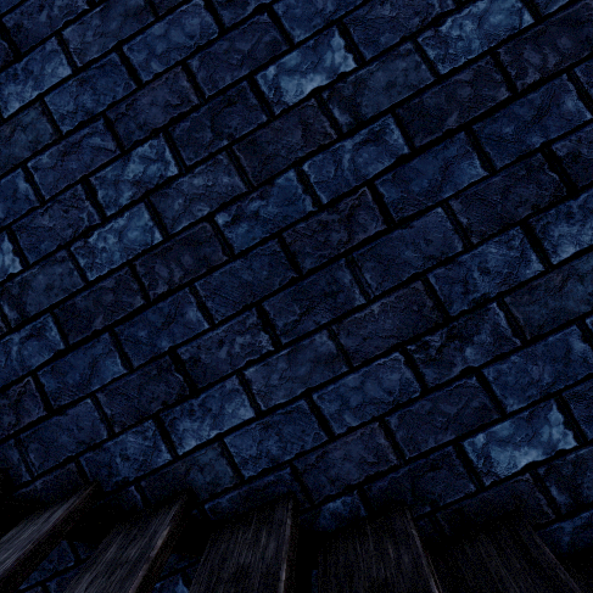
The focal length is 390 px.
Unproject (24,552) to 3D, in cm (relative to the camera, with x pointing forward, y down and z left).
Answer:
(118, 75, 81)

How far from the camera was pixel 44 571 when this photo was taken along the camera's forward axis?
63.1 inches

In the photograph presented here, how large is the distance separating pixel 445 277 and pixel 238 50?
1114 millimetres

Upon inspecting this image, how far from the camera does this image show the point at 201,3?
1.34m

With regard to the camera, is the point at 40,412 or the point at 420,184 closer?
the point at 420,184

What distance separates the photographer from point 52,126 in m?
1.42

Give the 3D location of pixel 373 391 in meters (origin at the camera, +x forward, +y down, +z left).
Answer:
(1.45, 0.33, -0.27)

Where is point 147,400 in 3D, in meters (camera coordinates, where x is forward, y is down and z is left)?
(1.51, 0.39, 0.58)

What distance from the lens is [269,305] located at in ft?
4.73

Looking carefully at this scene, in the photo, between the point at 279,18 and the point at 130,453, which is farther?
the point at 130,453

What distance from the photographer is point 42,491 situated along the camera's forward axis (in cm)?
157

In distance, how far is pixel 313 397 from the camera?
1.47 m

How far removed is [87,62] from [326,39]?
3.04ft

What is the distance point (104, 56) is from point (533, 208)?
1670 millimetres

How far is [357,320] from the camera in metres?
1.43

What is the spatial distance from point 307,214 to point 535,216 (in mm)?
769

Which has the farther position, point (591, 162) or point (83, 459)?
point (83, 459)

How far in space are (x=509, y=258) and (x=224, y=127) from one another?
1.11 m

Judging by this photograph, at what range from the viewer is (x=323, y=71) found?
1.35 m

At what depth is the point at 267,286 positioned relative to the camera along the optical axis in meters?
1.44

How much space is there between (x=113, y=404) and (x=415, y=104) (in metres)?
1.58
